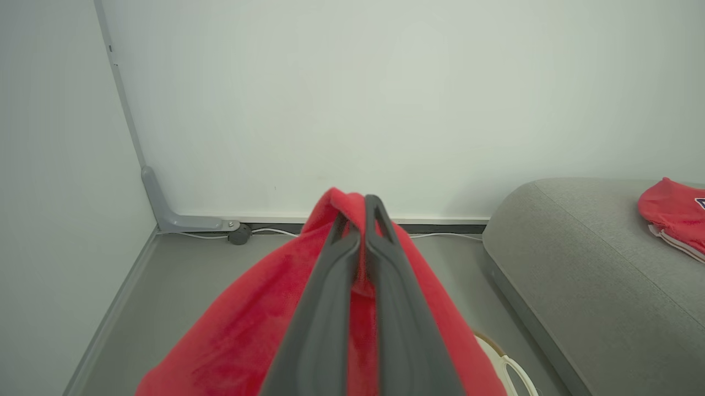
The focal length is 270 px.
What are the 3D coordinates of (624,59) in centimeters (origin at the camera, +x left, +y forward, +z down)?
(-65.0, 60.1, -31.5)

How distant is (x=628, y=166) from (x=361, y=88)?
2.961 feet

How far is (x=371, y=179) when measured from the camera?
712mm

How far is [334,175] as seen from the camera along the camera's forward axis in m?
0.686

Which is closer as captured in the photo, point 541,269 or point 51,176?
point 51,176

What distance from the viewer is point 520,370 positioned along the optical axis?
392 millimetres

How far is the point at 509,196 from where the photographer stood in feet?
2.119

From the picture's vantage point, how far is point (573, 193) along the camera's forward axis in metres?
0.545

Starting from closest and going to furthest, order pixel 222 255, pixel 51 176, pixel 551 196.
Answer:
pixel 51 176 < pixel 551 196 < pixel 222 255

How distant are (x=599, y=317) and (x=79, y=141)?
863mm

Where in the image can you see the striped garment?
(248, 319)

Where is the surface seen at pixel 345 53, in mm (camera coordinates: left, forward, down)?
(12, 527, -271)

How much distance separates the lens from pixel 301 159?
25.45 inches

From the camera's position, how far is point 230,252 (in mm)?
681

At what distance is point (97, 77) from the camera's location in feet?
1.367

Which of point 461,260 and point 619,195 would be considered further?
point 461,260

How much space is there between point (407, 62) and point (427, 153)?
232 millimetres

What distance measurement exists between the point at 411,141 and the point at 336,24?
0.308 meters

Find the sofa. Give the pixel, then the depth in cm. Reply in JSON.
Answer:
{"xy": [578, 258], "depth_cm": 46.3}
